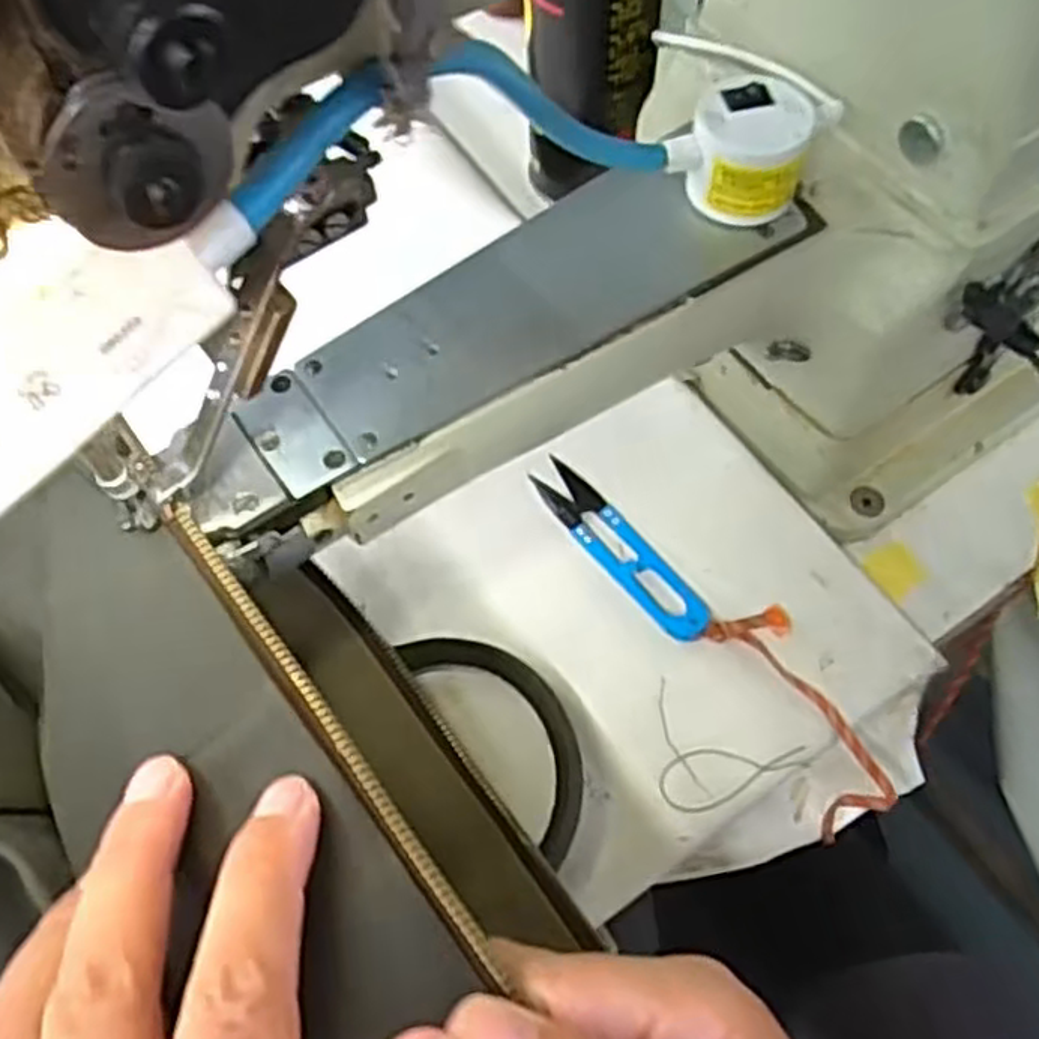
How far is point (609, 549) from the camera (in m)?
0.406
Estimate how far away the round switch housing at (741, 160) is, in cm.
31.2
